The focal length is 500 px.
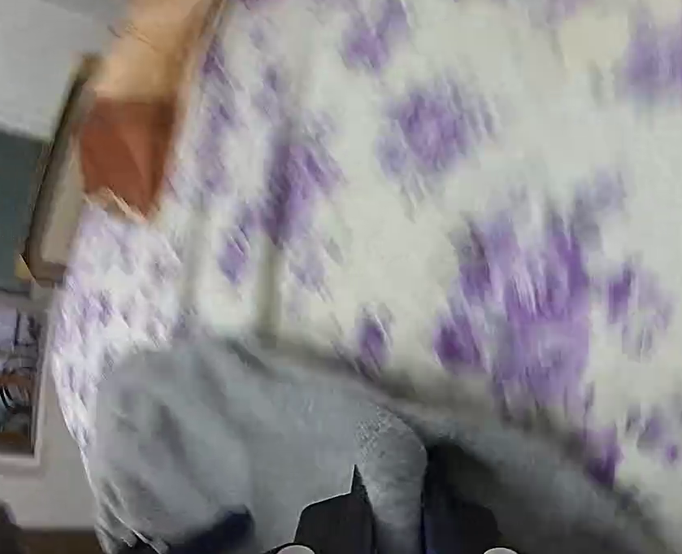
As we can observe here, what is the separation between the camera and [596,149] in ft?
0.43

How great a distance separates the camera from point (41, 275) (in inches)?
49.90

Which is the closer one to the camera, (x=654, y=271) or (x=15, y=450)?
(x=654, y=271)

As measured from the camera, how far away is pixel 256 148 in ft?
1.02

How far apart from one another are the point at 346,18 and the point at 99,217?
1.886 feet

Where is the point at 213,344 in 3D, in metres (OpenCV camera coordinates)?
(-0.060, 0.031, 0.230)

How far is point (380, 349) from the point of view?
0.19m

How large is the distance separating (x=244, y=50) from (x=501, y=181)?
290 mm

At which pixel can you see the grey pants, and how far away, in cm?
(393, 456), 10.8 cm

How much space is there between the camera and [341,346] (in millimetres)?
214

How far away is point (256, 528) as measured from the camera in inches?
8.34

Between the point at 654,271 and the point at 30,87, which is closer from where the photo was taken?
the point at 654,271

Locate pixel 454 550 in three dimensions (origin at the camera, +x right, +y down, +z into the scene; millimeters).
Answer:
(19, 47, 76)

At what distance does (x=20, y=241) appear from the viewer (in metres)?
1.32

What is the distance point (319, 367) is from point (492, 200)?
0.352 feet

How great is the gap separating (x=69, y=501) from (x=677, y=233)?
2.00m

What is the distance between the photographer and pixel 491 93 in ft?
0.57

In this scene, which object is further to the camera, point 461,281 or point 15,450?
point 15,450
